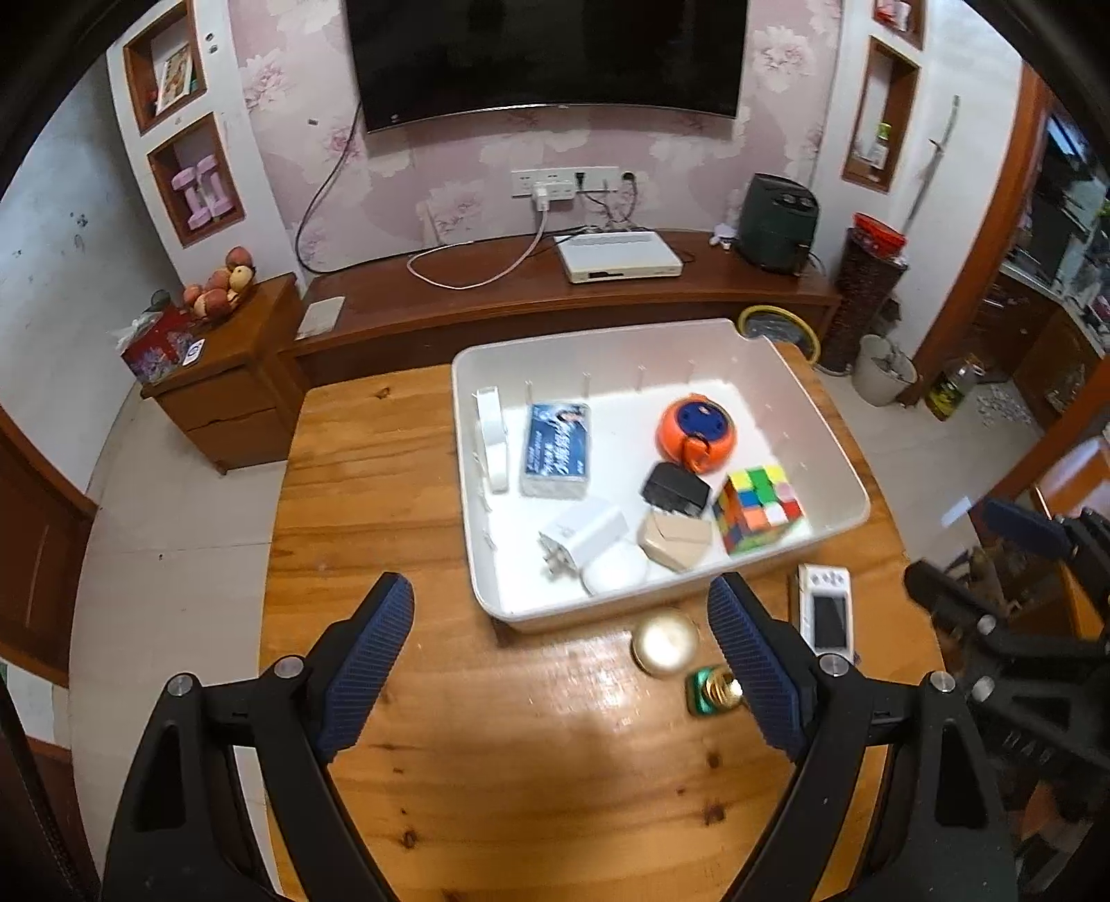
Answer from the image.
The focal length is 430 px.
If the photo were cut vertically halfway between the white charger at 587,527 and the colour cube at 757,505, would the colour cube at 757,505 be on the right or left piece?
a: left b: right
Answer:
b
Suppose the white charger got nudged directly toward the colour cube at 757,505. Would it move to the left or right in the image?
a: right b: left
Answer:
a
